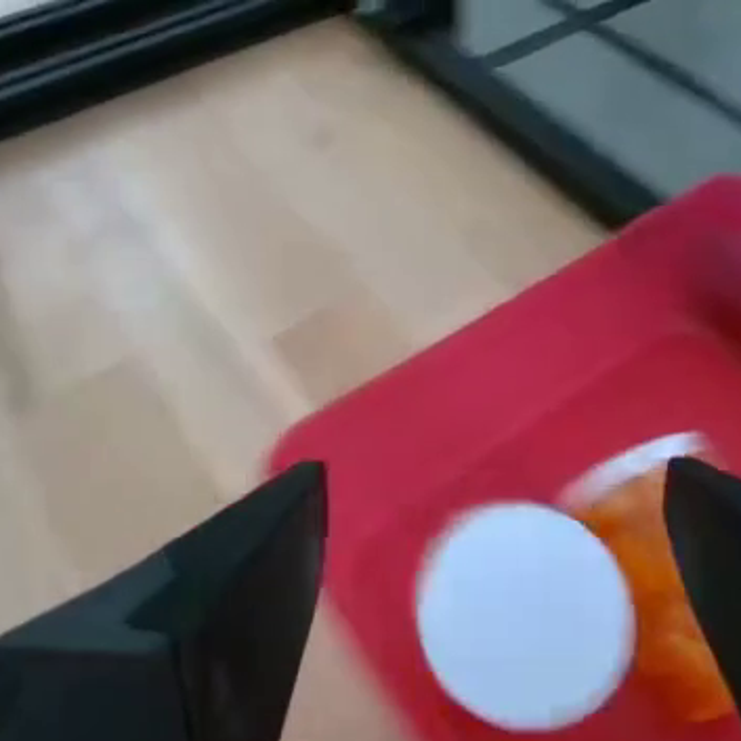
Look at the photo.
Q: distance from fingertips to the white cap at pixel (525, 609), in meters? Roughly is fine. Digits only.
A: 0.05
